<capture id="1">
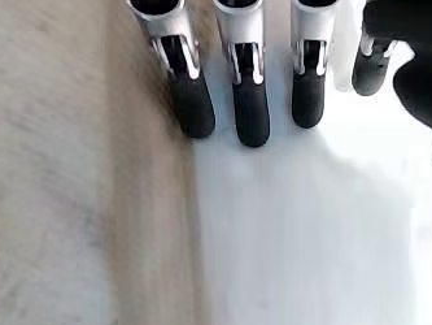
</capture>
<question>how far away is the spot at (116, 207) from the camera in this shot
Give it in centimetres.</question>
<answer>14.6 centimeters</answer>
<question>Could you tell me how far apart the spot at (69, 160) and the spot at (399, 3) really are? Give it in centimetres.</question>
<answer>12.1 centimeters</answer>
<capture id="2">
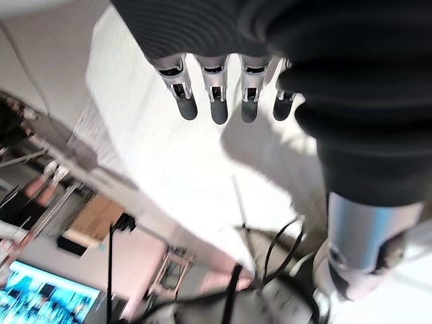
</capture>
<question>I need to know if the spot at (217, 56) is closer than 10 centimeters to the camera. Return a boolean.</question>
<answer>True</answer>
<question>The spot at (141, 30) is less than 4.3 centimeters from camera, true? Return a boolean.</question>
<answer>False</answer>
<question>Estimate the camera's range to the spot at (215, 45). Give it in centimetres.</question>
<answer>6.4 centimeters</answer>
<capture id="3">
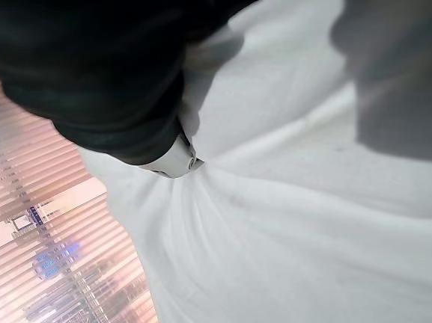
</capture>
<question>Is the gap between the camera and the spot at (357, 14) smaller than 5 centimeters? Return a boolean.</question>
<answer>False</answer>
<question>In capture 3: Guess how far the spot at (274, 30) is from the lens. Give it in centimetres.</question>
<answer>8.2 centimeters</answer>
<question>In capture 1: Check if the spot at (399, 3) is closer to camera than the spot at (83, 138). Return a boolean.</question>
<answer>True</answer>
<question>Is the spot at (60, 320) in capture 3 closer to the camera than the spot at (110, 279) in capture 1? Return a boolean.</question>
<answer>False</answer>
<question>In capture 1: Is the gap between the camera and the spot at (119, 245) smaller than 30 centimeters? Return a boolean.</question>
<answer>True</answer>
